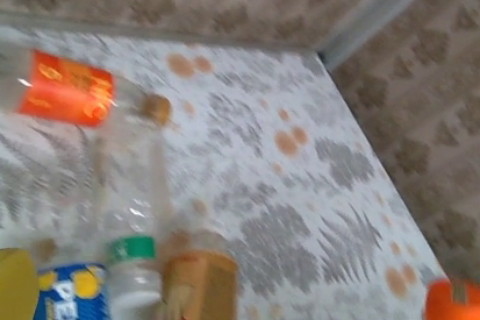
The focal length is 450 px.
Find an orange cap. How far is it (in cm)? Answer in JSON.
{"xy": [458, 317], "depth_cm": 22.3}
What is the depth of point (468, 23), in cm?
73.6
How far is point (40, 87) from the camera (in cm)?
37.9
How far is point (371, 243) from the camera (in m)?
0.62
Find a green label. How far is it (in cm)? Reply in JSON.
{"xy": [127, 247], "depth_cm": 35.7}
